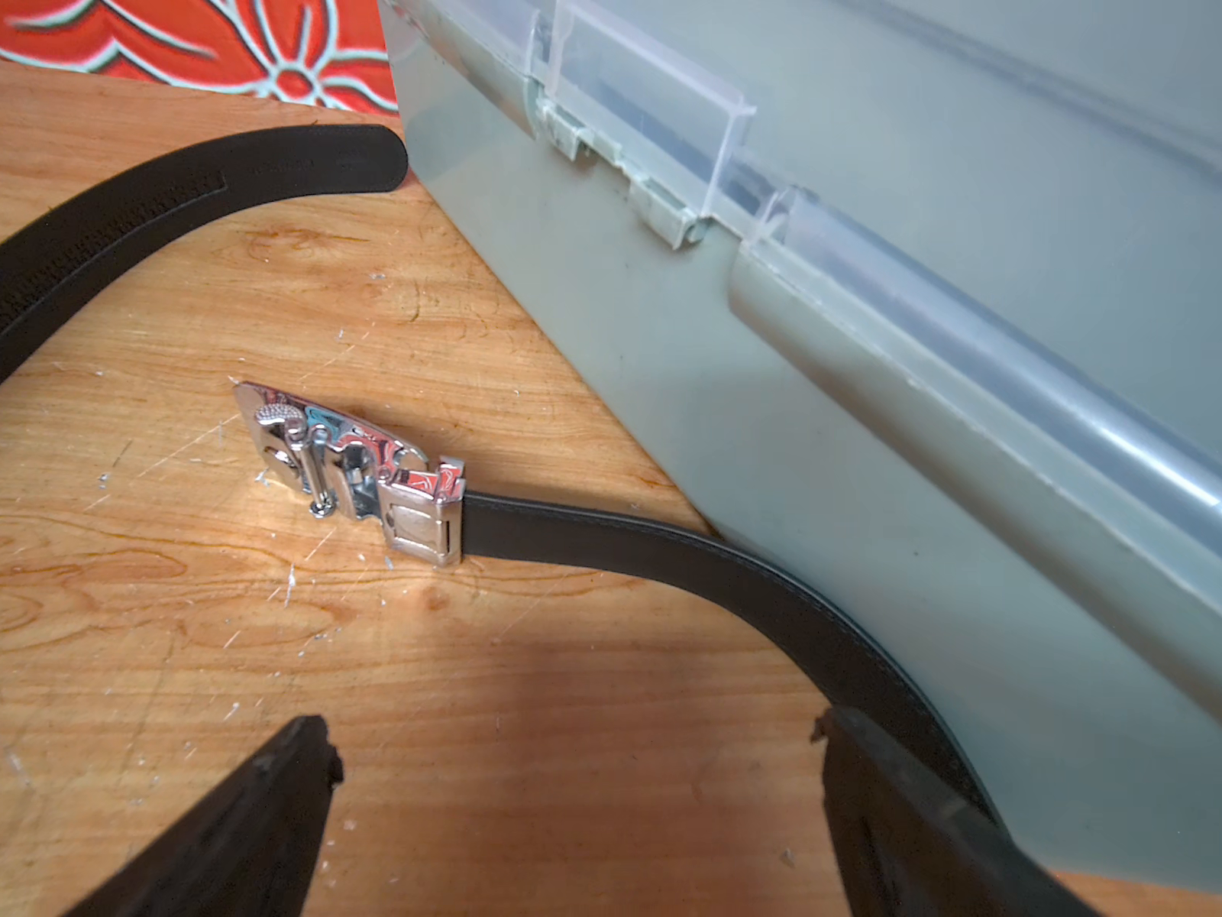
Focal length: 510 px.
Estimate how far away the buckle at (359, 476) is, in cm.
17.1
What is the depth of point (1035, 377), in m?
0.09
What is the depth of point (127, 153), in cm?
30.0
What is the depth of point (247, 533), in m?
0.18
